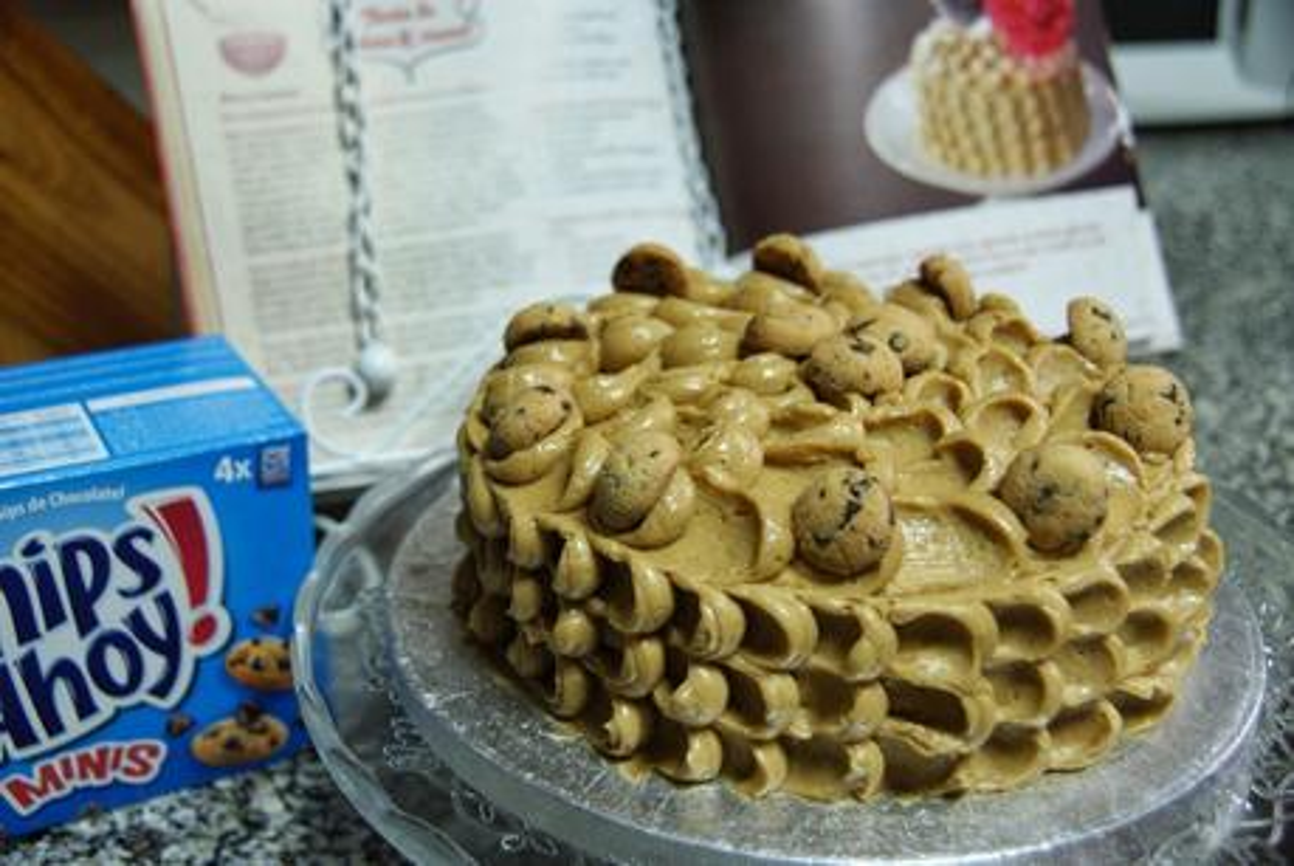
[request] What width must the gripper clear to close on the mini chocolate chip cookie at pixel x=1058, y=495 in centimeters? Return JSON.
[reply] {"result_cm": 2.8}
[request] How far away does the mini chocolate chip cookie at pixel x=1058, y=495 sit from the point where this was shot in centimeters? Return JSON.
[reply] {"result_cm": 64.0}
